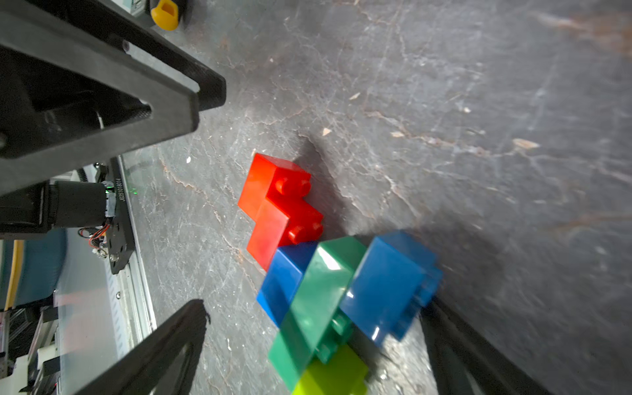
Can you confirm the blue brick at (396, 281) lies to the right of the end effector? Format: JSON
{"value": true}
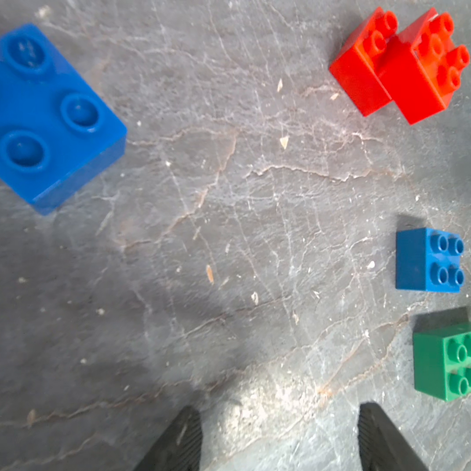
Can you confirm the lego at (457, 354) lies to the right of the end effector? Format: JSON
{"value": true}
